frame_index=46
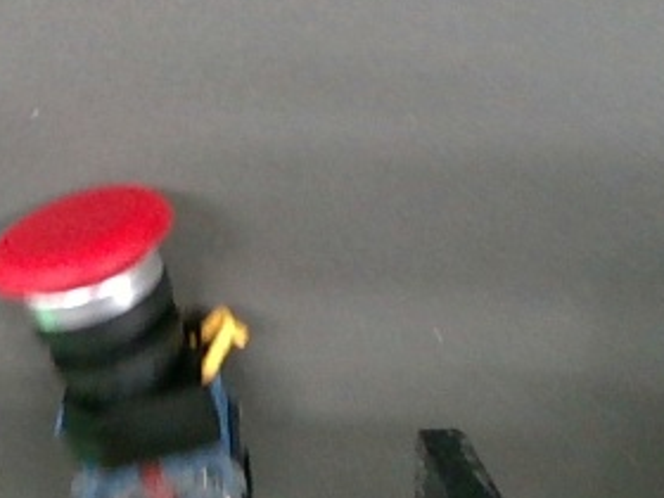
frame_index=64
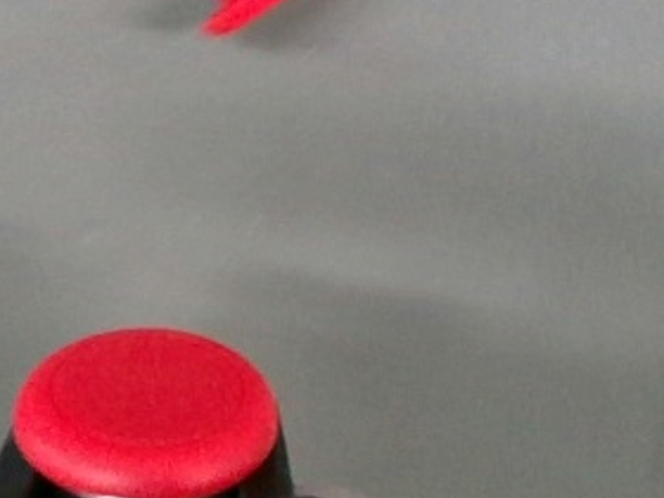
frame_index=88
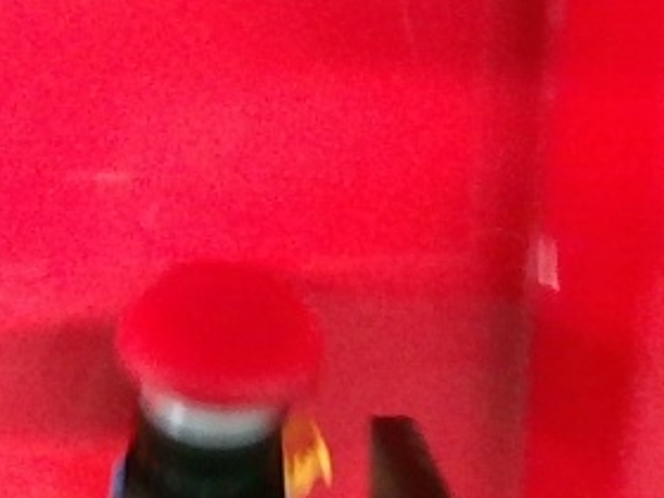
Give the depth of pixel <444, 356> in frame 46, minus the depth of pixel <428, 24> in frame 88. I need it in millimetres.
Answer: 48 mm
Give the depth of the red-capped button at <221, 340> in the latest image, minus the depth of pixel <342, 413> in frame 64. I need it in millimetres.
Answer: -89 mm
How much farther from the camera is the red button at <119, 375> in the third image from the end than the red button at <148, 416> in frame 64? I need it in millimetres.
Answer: 49 mm
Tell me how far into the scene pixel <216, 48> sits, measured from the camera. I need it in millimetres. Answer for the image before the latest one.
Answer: Roughly 228 mm
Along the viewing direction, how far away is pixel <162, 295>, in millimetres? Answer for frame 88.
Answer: Roughly 190 mm
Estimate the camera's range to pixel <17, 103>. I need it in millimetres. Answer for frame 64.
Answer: Roughly 229 mm
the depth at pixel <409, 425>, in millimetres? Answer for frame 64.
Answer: Roughly 278 mm
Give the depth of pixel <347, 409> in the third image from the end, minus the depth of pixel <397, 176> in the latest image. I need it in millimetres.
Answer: 35 mm
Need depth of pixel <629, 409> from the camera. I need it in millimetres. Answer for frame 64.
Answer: Roughly 284 mm
